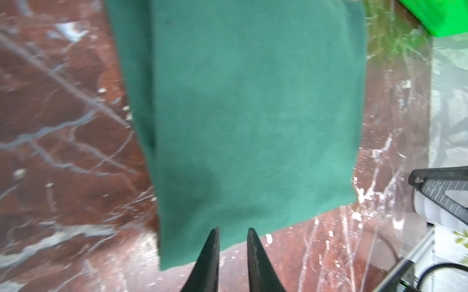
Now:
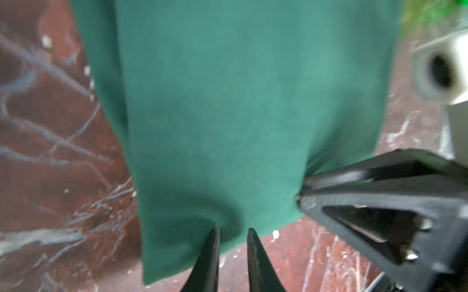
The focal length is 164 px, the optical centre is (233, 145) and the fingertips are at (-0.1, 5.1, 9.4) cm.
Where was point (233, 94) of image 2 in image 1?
[233, 121]
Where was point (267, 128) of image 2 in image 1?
[257, 147]
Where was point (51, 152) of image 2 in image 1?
[98, 166]
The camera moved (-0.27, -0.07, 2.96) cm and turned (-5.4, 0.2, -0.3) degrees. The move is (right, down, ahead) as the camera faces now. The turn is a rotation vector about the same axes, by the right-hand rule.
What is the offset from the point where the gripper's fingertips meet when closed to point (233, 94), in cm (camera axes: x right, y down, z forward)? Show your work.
Match in image 1: (233, 121)
Lens distortion: small, but non-square pixels can throw off triangulation
Depth ≈ 8.8 cm
Right of the camera ≈ 0.0 cm
Down from the camera ≈ -2.5 cm
From the fingertips = (right, down, depth) − fingertips = (0.0, -2.5, 8.8) − (-0.1, 5.1, 9.4) = (0.1, -7.6, -0.6) cm
Between the fingers? no
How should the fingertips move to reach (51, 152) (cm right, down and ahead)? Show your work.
Match in image 1: (98, 166)
Lens distortion: small
With the camera's turn undone = (98, 166) rotated by (5.4, -0.2, 0.3) degrees = (98, 150)
Parallax in x = 98 − 51 = 47 px
Pixels from centre = 98 − 233 = -135 px
Depth = (focal length × move right − pixels from centre × move ahead) / parallax = (164 × (-0.27) − (-135) × 2.96) / 47 = (-44.28 − (-399.6)) / 47 = 355.32 / 47 = 7.6 cm
Right of the camera = (x − centre x) × depth / focal length = (51 − 233) × 7.6 / 164 = -8.4 cm
Down from the camera = (y − centre y) × depth / focal length = (152 − 145) × 7.6 / 164 = 0.3 cm
From the fingertips = (right, down, depth) − fingertips = (-8.4, 0.3, 7.6) − (-0.1, 5.1, 9.4) = (-8.3, -4.8, -1.8) cm
Between the fingers? no
